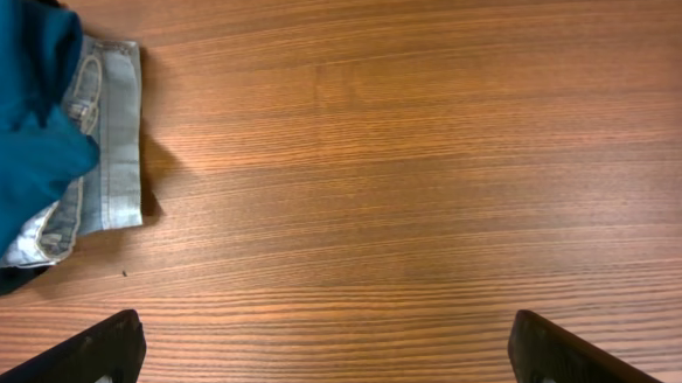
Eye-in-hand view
Query: Is the distance from the camera to point [69, 237] smaller than the distance from the camera to point [535, 364]?
Result: nope
Query: Is the distance from the camera to point [460, 349] smaller than the distance from the camera to point [144, 353]?
Result: nope
Query: Is the distance from the camera to point [79, 340] smaller than the distance from the camera to point [141, 103]?
Result: yep
Query: Compute the depth of point [368, 257] in camera coordinates.
Result: Roughly 36.7cm.
Query: distance point [141, 103] and point [368, 257]
Result: About 27.5cm, straight-line.
Query: What is the distance between point [144, 353] and point [69, 237], measured point to point?
Result: ~28.9cm
